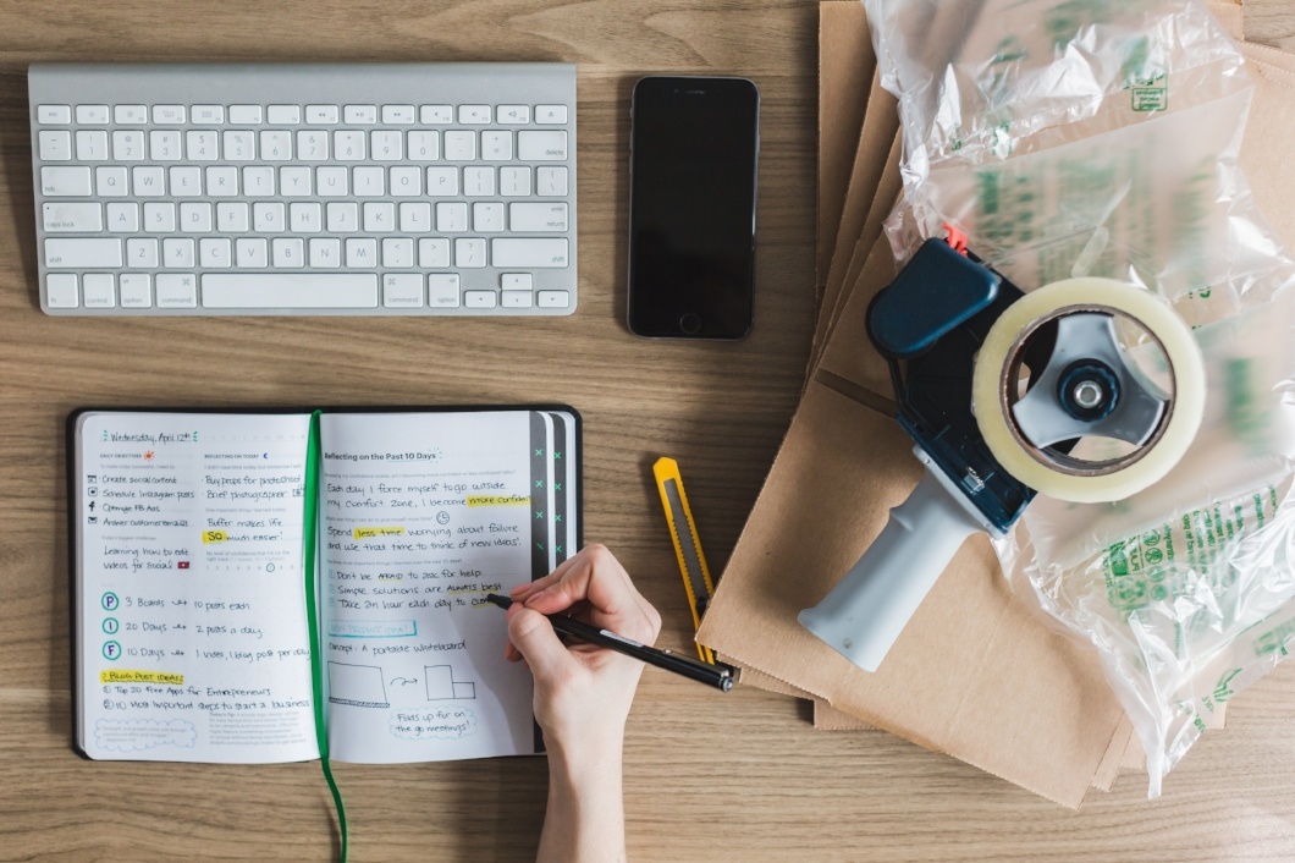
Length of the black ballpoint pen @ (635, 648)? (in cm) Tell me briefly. Best guess, 12.5 cm.
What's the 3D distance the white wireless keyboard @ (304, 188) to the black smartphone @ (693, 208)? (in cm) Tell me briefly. 20.2 cm
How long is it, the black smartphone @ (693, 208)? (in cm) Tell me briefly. It comes to about 13.6 cm.
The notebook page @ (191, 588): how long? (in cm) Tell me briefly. I make the notebook page @ (191, 588) about 18.4 cm.
